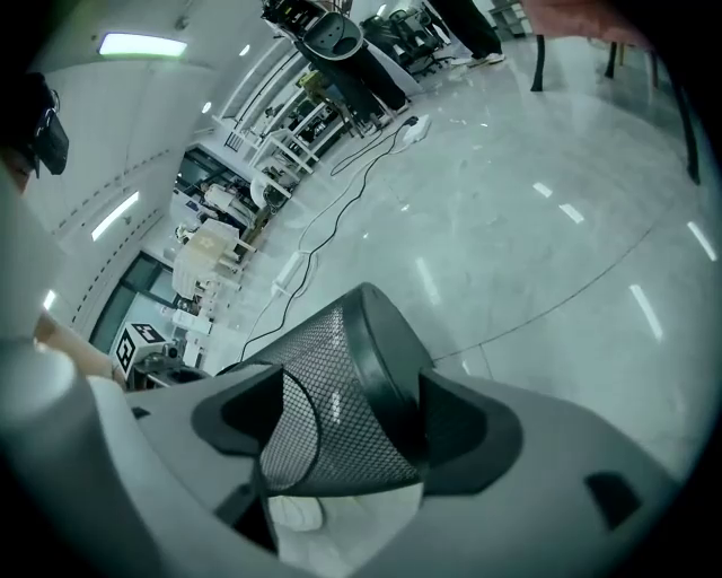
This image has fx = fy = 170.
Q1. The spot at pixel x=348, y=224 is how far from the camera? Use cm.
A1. I'd estimate 58.4 centimeters.

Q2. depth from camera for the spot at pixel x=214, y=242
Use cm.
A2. Maybe 172.0 centimeters.

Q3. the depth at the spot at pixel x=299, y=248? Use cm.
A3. 83.6 centimeters or so.

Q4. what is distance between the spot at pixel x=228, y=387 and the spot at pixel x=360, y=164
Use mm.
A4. Just about 1072 millimeters.

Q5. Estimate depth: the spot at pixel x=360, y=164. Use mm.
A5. It's about 831 millimeters away.

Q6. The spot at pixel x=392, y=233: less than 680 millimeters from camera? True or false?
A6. True.

